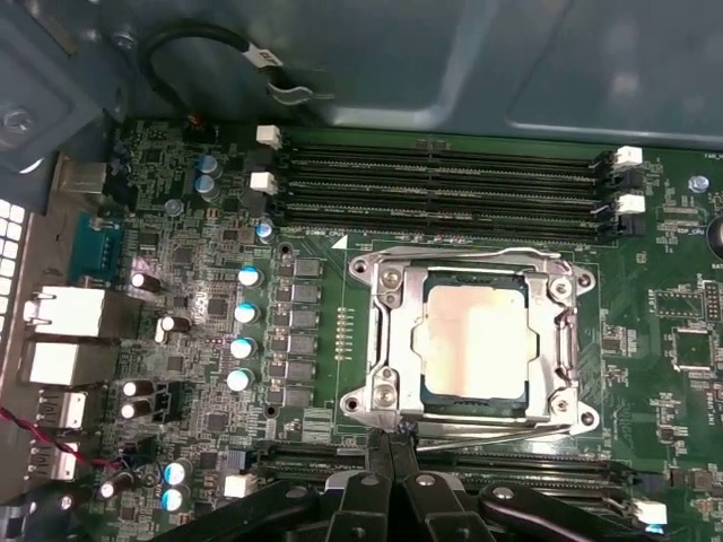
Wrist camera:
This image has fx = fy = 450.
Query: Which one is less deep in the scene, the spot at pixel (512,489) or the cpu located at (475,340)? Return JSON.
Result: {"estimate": "spot at pixel (512,489)"}
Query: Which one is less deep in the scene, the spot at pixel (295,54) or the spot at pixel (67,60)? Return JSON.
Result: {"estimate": "spot at pixel (67,60)"}
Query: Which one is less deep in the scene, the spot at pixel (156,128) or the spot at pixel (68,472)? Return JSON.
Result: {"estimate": "spot at pixel (68,472)"}
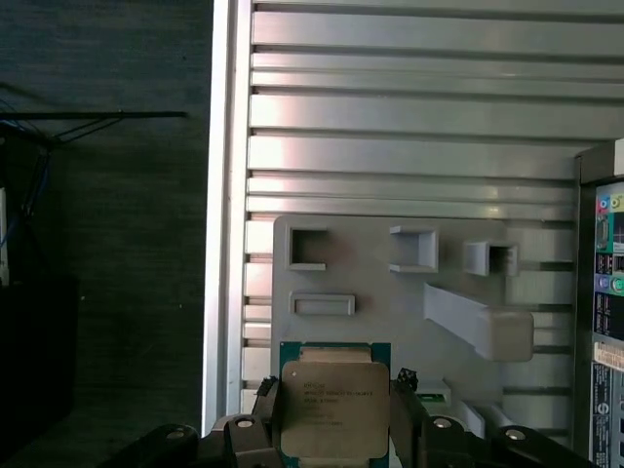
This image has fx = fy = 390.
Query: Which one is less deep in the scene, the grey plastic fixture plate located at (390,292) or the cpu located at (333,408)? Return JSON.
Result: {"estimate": "cpu"}
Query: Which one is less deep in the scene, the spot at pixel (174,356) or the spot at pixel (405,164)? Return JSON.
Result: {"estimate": "spot at pixel (405,164)"}
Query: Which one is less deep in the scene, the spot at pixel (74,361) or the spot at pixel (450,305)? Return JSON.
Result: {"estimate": "spot at pixel (450,305)"}
